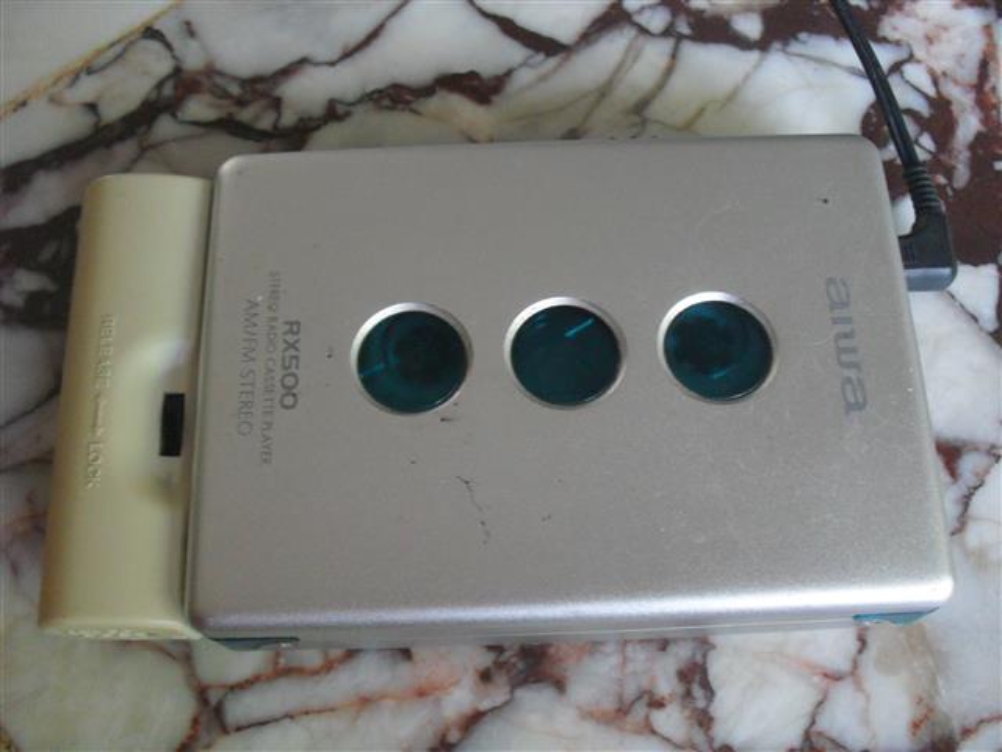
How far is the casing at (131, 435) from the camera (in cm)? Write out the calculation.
Edges: (131, 173), (120, 638)
True span ≈ 7.7 cm
Span in pixels = sqrt((131 - 120)^2 + (638 - 173)^2) = 465 px
Focal length ≈ 1100 px
Depth = focal length * true span / span in pixels = 1100 * 7.7 / 465 = 18.2 cm
